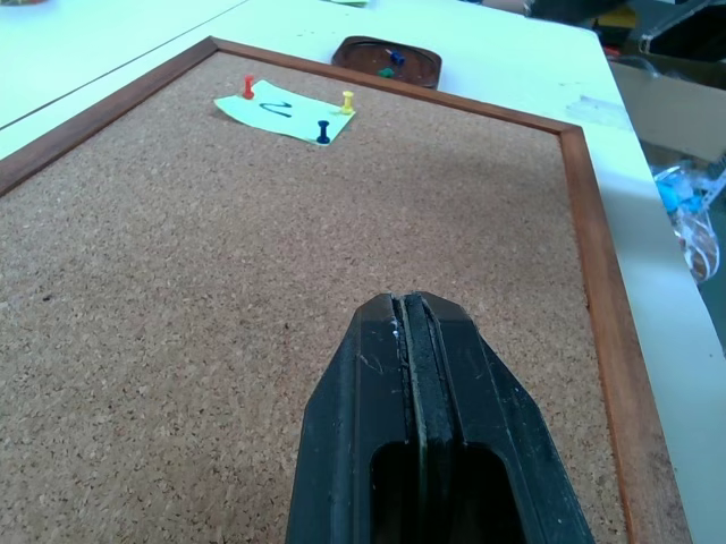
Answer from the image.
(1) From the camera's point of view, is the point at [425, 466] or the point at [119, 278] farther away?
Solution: point at [119, 278]
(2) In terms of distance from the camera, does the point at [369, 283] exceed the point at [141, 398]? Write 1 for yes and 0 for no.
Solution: 1
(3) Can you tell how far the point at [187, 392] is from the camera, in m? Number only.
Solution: 0.141
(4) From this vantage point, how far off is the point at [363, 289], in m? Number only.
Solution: 0.184
